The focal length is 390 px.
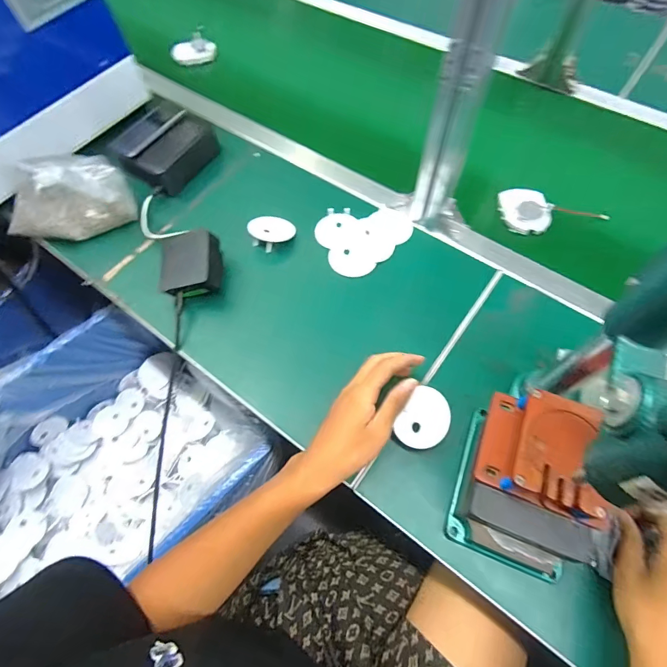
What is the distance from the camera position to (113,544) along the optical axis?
69.1 centimetres

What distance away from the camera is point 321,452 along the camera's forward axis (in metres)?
0.37

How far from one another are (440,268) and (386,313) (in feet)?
0.31

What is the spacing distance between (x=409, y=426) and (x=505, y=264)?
0.27m

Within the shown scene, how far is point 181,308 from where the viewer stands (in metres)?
0.50

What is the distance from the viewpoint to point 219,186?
616mm

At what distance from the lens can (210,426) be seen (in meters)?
0.78

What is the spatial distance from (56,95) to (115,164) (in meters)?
0.12

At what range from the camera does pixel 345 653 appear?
1.445 feet

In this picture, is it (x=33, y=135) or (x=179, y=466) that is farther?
(x=179, y=466)

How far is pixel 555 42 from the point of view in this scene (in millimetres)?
666

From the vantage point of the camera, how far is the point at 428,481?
15.92 inches

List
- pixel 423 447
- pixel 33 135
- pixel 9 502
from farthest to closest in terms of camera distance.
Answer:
1. pixel 9 502
2. pixel 33 135
3. pixel 423 447

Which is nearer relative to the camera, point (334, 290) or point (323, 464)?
point (323, 464)

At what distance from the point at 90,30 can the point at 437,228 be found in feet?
1.86

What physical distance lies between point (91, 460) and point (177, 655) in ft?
2.06

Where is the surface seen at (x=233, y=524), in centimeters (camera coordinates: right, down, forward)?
(-9.3, 17.9, 36.5)

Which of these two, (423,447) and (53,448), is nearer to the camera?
(423,447)

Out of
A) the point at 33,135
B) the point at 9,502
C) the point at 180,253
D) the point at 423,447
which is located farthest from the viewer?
the point at 9,502

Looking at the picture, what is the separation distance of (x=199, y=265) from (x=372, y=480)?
32.6 cm

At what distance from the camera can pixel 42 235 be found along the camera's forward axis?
0.56m

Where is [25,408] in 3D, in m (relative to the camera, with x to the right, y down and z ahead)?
(-0.526, 0.129, 0.667)

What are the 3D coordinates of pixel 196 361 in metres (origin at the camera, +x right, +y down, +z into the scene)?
(-0.175, 0.035, 0.498)
